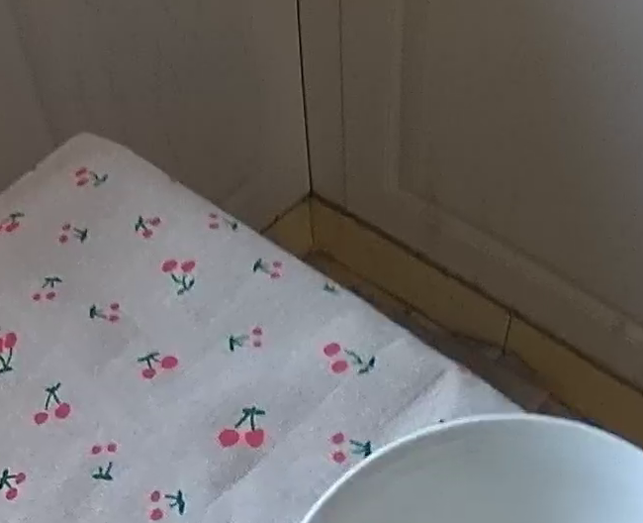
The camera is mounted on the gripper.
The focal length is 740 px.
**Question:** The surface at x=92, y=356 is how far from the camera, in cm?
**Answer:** 24.8 cm

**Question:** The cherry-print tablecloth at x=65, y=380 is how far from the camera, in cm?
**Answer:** 24.4 cm

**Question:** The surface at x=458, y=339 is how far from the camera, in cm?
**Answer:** 85.0 cm

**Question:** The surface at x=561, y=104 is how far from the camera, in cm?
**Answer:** 58.2 cm

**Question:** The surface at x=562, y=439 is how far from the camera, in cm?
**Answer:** 15.7 cm

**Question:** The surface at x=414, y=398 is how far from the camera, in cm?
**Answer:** 22.7 cm

